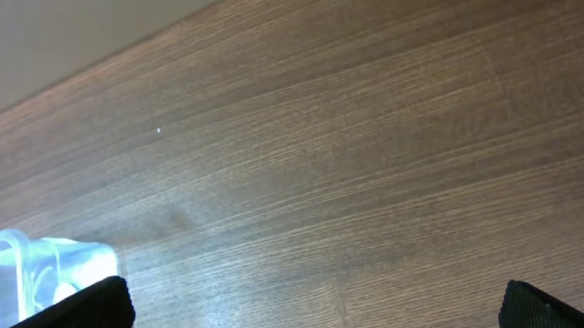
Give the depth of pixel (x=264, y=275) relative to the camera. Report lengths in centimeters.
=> 32.2 cm
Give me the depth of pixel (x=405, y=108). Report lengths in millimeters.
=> 308 mm
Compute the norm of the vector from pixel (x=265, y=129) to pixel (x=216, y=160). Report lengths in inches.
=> 2.2 in
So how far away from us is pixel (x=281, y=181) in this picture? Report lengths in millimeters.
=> 332 mm
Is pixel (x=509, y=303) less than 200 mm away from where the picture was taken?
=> yes
